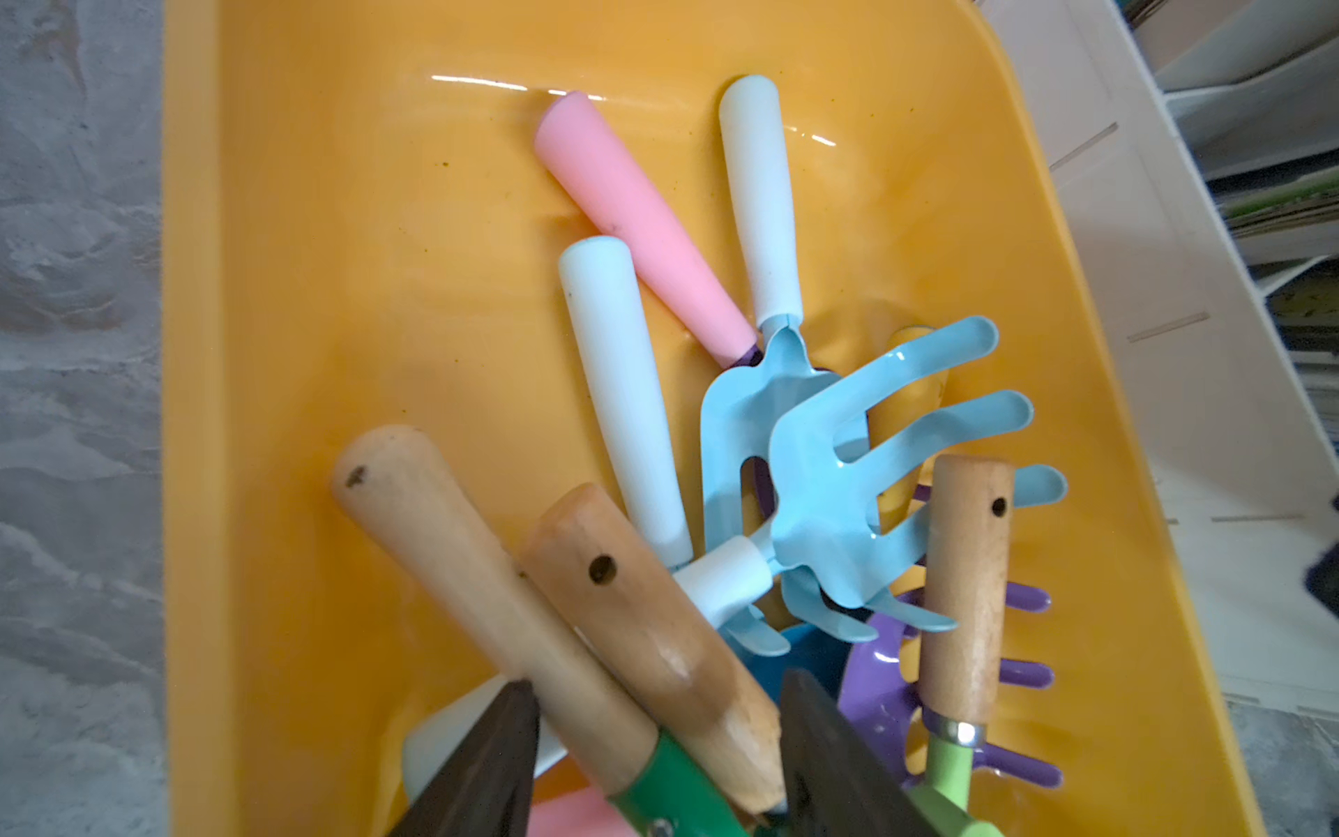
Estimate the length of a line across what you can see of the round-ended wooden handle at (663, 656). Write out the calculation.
Actual span ≈ 2.1 cm
Edges: (627, 686), (706, 621)
Span in the image = √((706 - 627)² + (686 - 621)²) = 102 px
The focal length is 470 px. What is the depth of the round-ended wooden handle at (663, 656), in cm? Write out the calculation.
Distance from the camera = focal length · actual span / span in the image = 470 · 2.1 / 102 = 9.7 cm
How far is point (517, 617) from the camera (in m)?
0.10
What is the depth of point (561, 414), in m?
0.15
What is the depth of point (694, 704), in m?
0.10
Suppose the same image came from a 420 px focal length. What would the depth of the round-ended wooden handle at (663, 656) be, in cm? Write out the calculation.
Distance from the camera = focal length · actual span / span in the image = 420 · 2.1 / 102 = 8.6 cm
